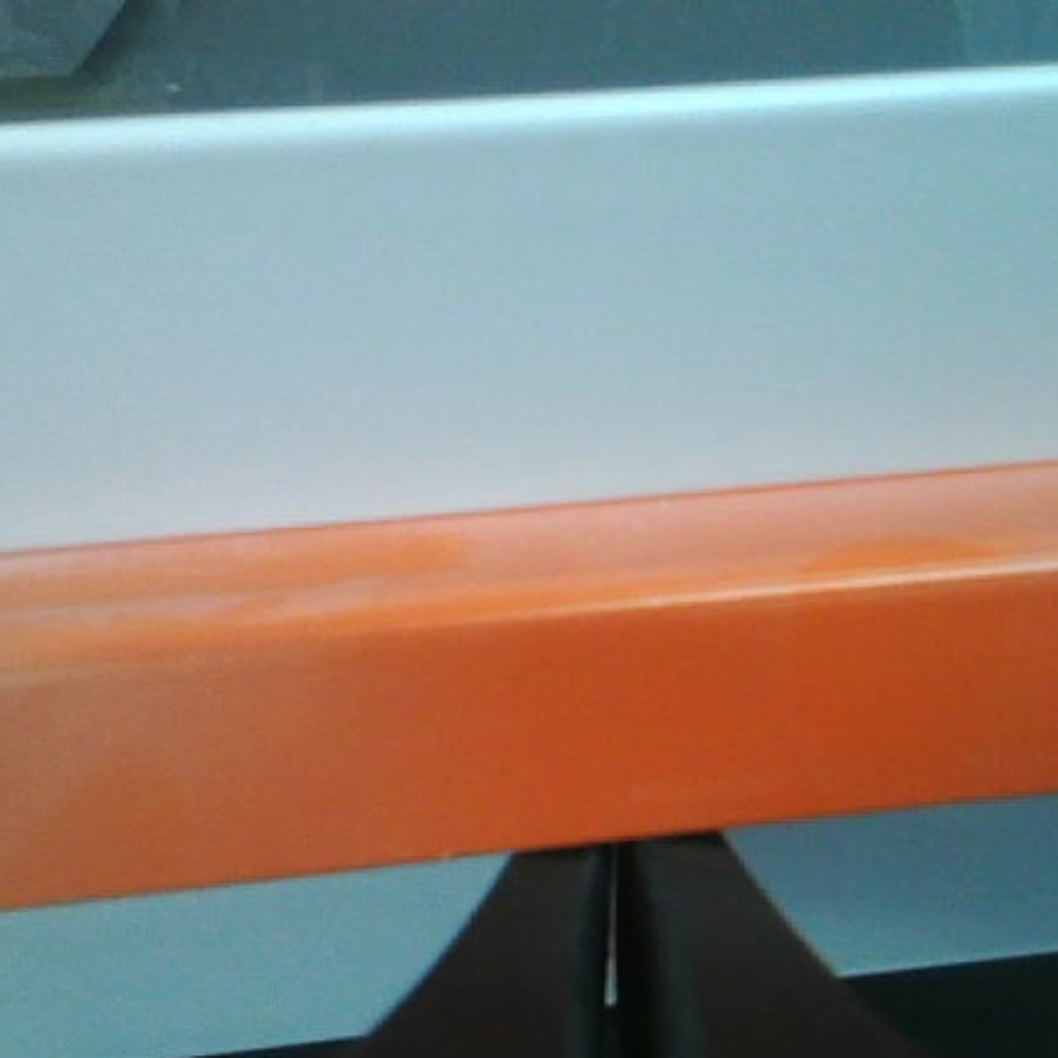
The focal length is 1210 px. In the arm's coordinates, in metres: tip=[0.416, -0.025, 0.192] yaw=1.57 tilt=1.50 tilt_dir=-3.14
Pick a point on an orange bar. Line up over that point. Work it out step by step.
Orange bar: pixel (642, 691)
Spot straight below the gripper: (613, 840)
Gap right in the image ≈ 0.003 m
Gap up in the image ≈ -0.012 m (measured parallel to the ground, though from here the point appears above the landing spot)
Image right, in the arm's axes = (cos(yaw), sin(yaw)) = (cos(1.57), sin(1.57)) = (0.001, 1.000)
Image up, in the arm's axes = (-sin(yaw), cos(yaw)) = (-1.000, 0.001)
Move = gap right × image right + gap up × image up = 0.003 × (0.001, 1.000) + (-0.012) × (-1.000, 0.001) = (0.012, 0.003) m
New position = tip + move = (0.416, -0.025) + (0.012, 0.003) = (0.428, -0.022) m
Distance to move = √(0.012² + 0.003²) = 0.012 m
Lined up before moving (within 0.02 m)? 0.012 < 0.02, so yes
